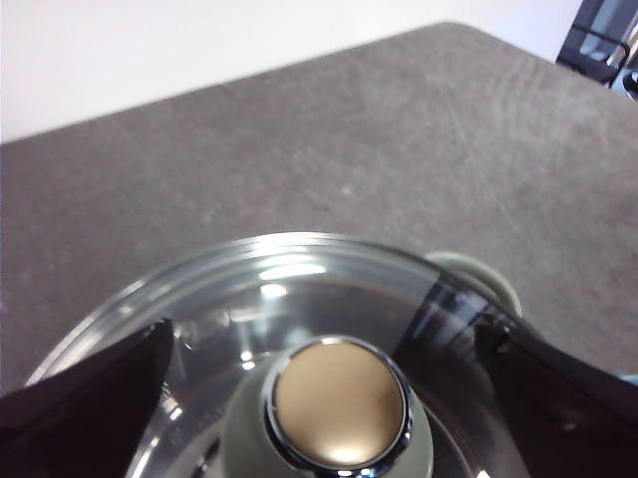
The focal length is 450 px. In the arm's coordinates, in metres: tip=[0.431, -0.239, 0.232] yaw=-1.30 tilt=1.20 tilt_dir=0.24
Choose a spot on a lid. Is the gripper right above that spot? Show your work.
Lid: at (246, 299)
Where the gripper would land: (322, 361)
Error right in the picture: about -0.037 m
Error up in the picture: about 0.079 m
Picture right, in the arm's axes = (cos(yaw), sin(yaw)) = (cos(-1.30), sin(-1.30)) = (0.267, -0.964)
Picture up, in the arm's axes = (-sin(yaw), cos(yaw)) = (0.964, 0.267)
Move = error right * picture right + error up * picture up = -0.037 * (0.267, -0.964) + 0.079 * (0.964, 0.267) = (0.066, 0.057) m
Target = tip + move = (0.431, -0.239) + (0.066, 0.057) = (0.497, -0.182) m
Distance to move = sqrt(0.066^2 + 0.057^2) = 0.087 m
Lined up (within 0.02 m)? 0.087 >= 0.02, so no
